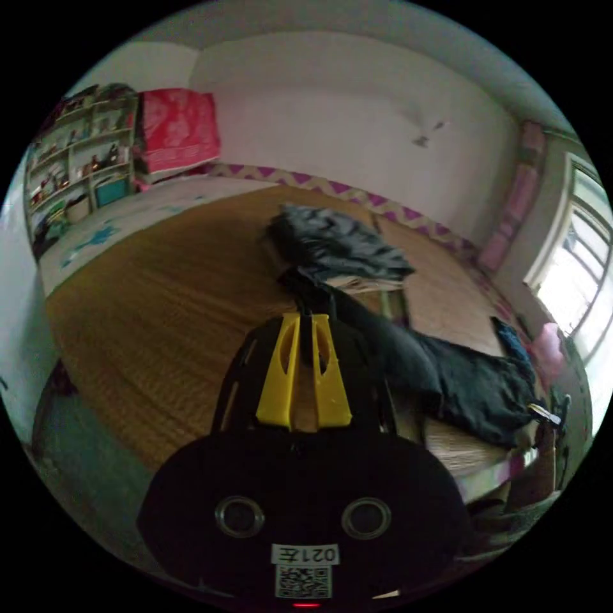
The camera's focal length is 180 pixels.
The surface at (x=262, y=414) is less than 90mm from camera, true?
yes
how far the surface at (x=163, y=248) from the surface at (x=414, y=285)
No need to be exact.
962mm
How far does the surface at (x=430, y=278) sit from the surface at (x=451, y=404)? No need to be exact.
686mm
Who is nearer to the camera, the surface at (x=203, y=225) or the surface at (x=451, y=404)?
the surface at (x=451, y=404)
